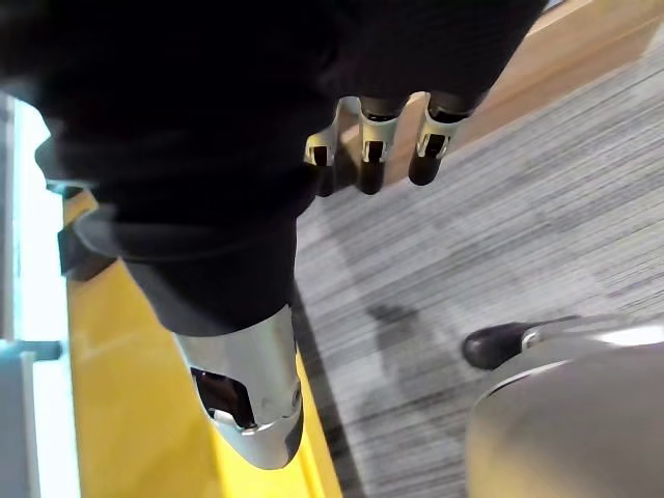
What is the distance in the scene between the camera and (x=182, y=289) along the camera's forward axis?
6.1 centimetres

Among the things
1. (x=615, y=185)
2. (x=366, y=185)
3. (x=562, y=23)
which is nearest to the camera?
(x=366, y=185)

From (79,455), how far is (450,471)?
644 mm

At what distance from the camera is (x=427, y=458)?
1.736 ft

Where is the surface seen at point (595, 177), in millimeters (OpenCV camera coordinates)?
(446, -136, 517)

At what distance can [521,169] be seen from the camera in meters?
0.564

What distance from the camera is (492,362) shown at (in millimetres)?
518

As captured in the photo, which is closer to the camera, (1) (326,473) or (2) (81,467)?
(1) (326,473)

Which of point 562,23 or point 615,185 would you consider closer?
point 562,23

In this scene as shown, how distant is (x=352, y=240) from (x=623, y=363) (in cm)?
53.4

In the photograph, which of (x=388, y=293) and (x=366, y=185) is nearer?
(x=366, y=185)

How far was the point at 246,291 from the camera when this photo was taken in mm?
65

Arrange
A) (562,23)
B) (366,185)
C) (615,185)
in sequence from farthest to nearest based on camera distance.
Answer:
1. (615,185)
2. (562,23)
3. (366,185)

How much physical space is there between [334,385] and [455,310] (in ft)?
0.890

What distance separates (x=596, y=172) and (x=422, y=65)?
24.75 inches

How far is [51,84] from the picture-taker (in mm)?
40

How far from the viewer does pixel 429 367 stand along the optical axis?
0.558m

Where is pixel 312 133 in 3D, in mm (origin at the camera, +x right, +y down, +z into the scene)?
(-2, -25, 61)

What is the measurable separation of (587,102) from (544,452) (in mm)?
660

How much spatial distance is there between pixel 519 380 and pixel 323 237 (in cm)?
54.1

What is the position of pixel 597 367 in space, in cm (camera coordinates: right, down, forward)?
(13.6, 5.4, 15.6)

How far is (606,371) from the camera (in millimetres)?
149

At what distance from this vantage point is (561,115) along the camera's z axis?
1.825 feet
